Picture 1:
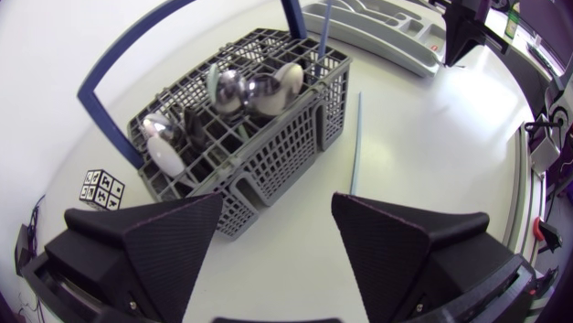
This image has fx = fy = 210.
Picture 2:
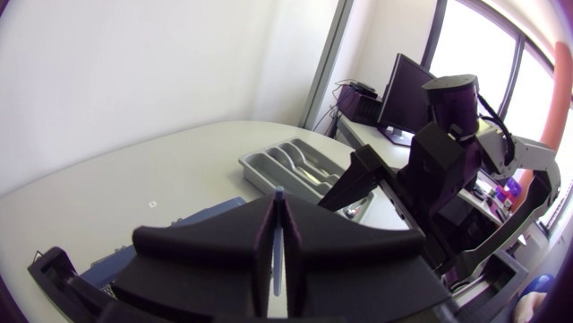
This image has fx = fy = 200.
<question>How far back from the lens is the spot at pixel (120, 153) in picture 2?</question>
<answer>Around 19.1 inches.</answer>
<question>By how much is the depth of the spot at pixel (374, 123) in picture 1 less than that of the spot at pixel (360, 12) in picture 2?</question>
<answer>46.2 inches.</answer>
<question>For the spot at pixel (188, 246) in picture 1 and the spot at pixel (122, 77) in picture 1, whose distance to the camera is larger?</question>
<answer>The spot at pixel (122, 77) in picture 1.</answer>
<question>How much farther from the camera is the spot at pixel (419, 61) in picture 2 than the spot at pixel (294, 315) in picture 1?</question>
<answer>54.2 inches.</answer>
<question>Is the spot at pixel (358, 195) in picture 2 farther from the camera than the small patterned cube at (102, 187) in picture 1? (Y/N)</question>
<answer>N.</answer>
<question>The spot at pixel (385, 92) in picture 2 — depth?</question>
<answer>Around 41.0 inches.</answer>
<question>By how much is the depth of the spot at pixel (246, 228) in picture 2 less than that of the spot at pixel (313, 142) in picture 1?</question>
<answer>6.5 inches.</answer>
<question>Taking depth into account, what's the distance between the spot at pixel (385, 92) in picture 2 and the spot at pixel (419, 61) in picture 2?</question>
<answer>Around 43.0 inches.</answer>
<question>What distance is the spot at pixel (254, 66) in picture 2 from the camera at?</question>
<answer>Around 33.3 inches.</answer>
